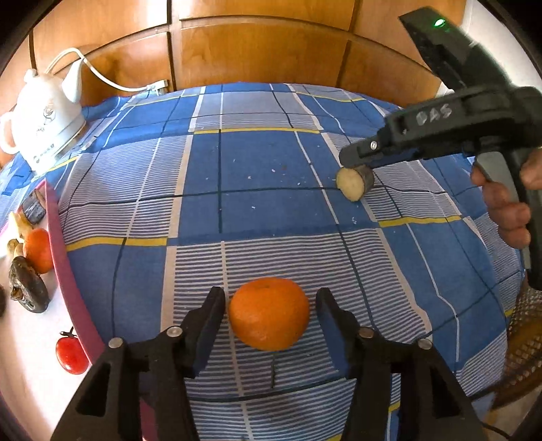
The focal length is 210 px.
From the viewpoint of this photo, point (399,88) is 40 centimetres away.
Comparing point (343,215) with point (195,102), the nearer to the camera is point (343,215).
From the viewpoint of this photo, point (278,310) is 10 centimetres away.
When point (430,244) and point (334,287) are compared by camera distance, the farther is point (430,244).
